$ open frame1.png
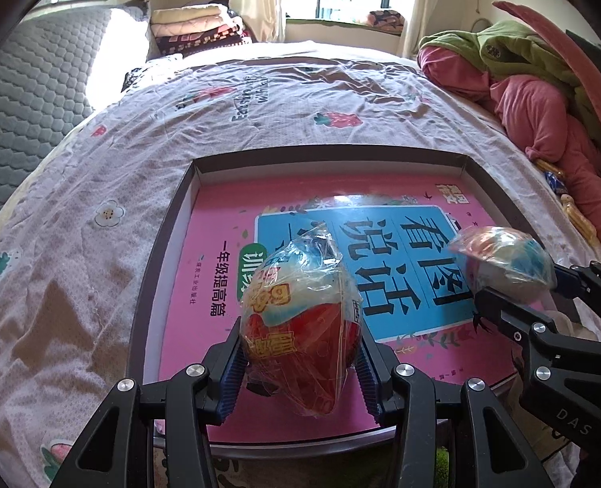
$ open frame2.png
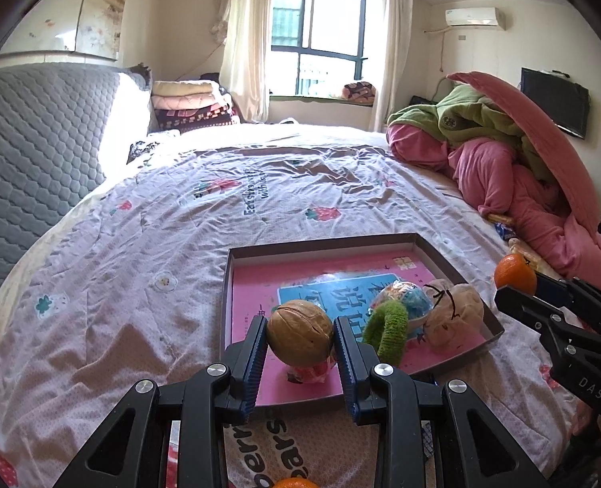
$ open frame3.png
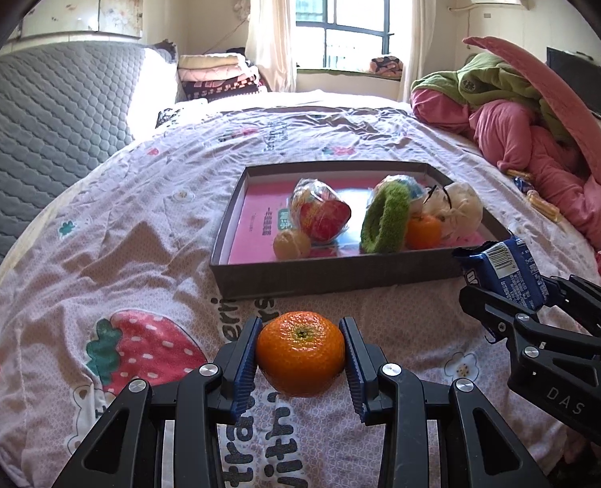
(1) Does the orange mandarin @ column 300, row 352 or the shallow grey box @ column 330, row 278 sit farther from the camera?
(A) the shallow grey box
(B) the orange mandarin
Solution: (A) the shallow grey box
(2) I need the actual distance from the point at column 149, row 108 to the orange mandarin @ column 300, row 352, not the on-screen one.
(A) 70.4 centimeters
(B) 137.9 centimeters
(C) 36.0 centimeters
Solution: (B) 137.9 centimeters
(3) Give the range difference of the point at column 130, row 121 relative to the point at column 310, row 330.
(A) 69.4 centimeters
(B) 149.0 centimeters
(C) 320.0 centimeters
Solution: (A) 69.4 centimeters
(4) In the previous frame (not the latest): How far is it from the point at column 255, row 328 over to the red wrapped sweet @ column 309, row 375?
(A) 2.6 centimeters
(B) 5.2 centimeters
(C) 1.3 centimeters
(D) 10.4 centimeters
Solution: (D) 10.4 centimeters
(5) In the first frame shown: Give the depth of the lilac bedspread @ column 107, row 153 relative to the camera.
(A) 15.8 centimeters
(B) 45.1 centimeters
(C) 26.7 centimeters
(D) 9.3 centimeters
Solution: (C) 26.7 centimeters
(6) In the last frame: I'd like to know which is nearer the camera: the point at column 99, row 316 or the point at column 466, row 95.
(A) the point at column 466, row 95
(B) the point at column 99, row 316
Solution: (B) the point at column 99, row 316
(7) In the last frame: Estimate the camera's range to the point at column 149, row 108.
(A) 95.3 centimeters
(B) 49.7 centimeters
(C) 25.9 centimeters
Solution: (A) 95.3 centimeters
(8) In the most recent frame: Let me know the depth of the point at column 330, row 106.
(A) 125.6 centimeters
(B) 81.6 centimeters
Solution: (B) 81.6 centimeters
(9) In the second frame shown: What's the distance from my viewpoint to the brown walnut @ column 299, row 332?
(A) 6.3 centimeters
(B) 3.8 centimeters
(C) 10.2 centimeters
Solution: (C) 10.2 centimeters
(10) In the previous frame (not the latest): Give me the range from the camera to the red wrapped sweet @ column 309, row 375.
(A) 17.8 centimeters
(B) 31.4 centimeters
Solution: (A) 17.8 centimeters
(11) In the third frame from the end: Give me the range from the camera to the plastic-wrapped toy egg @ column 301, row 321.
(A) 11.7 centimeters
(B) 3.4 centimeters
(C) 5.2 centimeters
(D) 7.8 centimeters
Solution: (D) 7.8 centimeters
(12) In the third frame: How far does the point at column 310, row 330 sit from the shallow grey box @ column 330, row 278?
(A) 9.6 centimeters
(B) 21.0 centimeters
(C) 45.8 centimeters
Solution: (A) 9.6 centimeters
